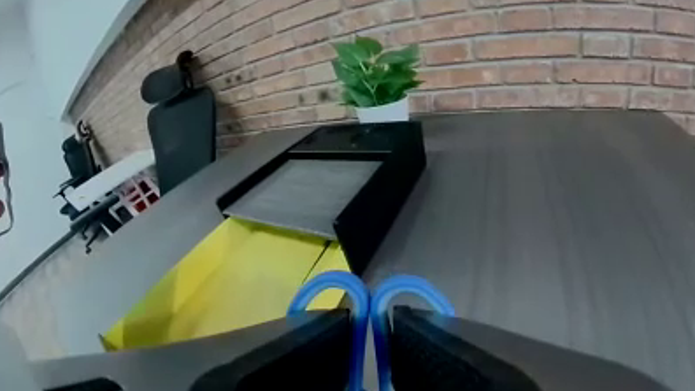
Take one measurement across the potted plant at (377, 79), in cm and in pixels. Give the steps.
Real span ≈ 13.5 cm
Edges: (339, 79), (418, 79)
Span in pixels = 418 − 339 = 79 px
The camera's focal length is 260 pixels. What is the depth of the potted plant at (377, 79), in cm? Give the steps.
Distance from the camera = focal length × real span / span in pixels = 260 × 13.5 / 79 = 44.4 cm
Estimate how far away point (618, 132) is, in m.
0.381
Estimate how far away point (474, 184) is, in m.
0.349
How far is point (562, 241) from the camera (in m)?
0.233
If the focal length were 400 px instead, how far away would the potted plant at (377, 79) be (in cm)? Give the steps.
Distance from the camera = focal length × real span / span in pixels = 400 × 13.5 / 79 = 68.4 cm
